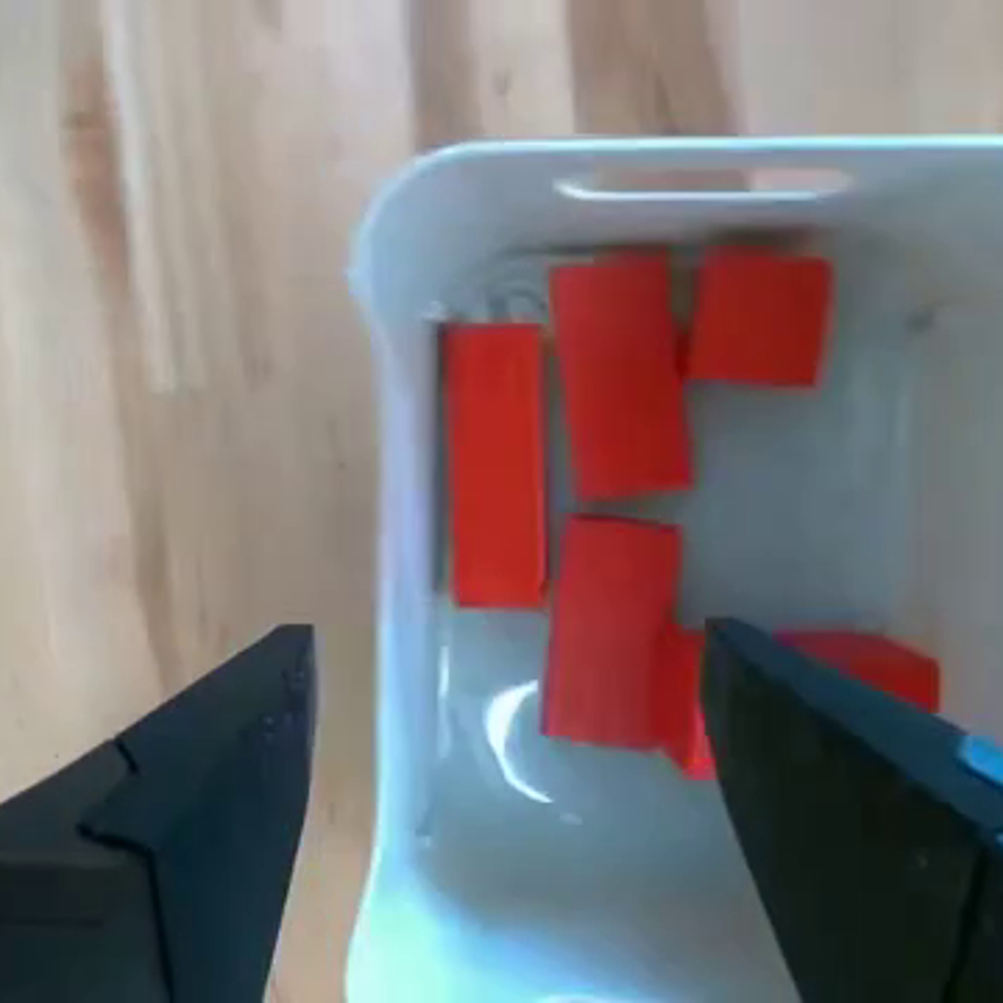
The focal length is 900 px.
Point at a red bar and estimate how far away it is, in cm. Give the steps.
Pixel: (491, 352)
Opposite edges: (492, 323), (498, 605)
Apparent span = √((498 - 492)² + (605 - 323)²) = 282 px
Actual span ≈ 7.3 cm
Depth = focal length · actual span / apparent span = 900 · 7.3 / 282 = 23.3 cm
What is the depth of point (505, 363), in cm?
22.9
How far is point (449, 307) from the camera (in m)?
0.24
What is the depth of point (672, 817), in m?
0.25
